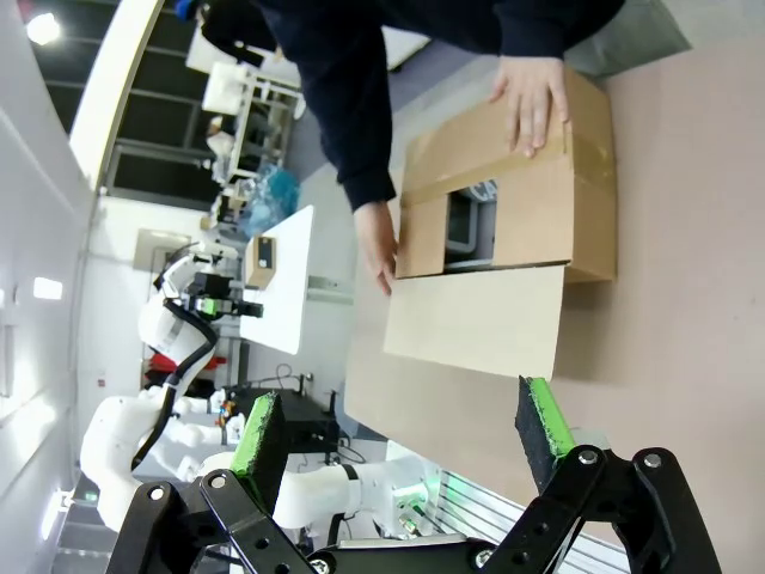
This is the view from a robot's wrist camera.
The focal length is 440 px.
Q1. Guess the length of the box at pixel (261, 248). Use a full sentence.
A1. At its longest, the box at pixel (261, 248) measures roughly 0.9 ft.

